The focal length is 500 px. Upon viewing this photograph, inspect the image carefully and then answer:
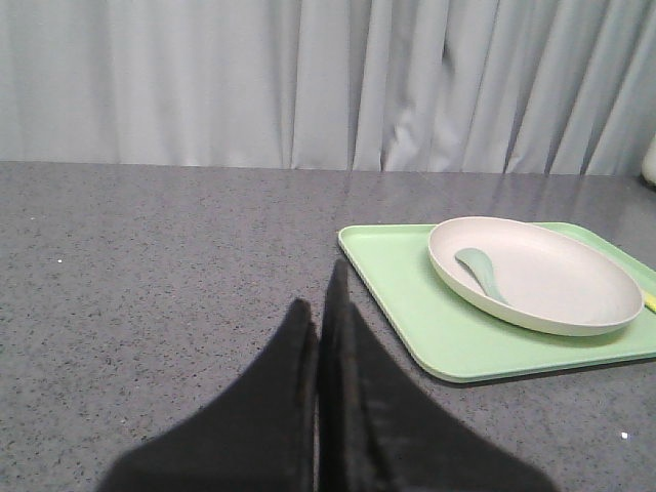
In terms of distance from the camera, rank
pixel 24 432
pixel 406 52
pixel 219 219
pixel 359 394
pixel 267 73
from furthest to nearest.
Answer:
pixel 406 52, pixel 267 73, pixel 219 219, pixel 24 432, pixel 359 394

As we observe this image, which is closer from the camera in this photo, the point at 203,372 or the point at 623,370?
the point at 203,372

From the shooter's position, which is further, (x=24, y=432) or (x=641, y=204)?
(x=641, y=204)

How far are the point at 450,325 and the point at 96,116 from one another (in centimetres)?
54.9

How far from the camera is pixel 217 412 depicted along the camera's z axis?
6.7 cm

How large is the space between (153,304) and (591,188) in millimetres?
827

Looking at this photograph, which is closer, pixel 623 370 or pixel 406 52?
pixel 623 370

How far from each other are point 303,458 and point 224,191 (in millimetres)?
654

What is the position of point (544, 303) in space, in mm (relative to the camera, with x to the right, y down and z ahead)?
(226, 84, 530)

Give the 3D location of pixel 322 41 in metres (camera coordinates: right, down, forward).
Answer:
(-0.010, -0.265, 0.735)

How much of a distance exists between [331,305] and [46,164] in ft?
2.343

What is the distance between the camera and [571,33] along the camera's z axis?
856 mm

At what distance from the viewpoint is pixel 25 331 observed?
0.395 meters

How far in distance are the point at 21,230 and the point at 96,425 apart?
29.9cm

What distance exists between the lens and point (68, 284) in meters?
0.457

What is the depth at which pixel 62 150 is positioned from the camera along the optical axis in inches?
27.88

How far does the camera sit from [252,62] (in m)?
0.729

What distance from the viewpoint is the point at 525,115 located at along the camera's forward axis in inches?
36.32

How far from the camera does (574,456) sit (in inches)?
13.97

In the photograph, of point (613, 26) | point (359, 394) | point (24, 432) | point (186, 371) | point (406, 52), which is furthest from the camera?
point (613, 26)

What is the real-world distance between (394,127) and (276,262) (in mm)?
416

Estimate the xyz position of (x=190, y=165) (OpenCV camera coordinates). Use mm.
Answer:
(-213, -89, 774)

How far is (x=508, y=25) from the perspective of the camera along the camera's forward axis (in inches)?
32.41
